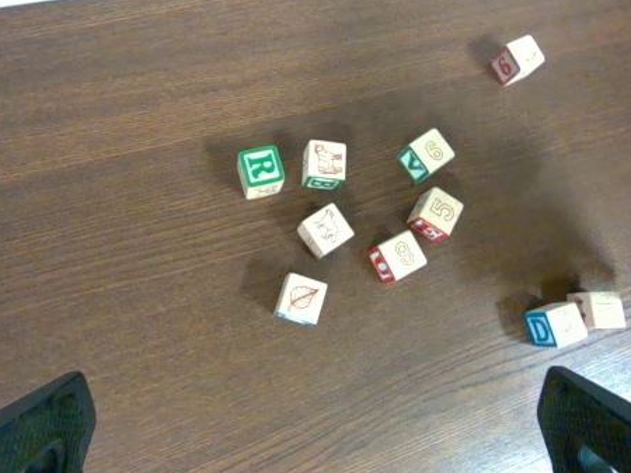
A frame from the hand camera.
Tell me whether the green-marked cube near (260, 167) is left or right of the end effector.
left

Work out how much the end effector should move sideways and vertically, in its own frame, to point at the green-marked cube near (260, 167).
left by 45 millimeters, down by 36 millimeters

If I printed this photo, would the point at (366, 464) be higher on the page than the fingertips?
no

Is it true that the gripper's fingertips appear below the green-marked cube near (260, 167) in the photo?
yes

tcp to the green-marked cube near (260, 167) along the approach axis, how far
264 millimeters

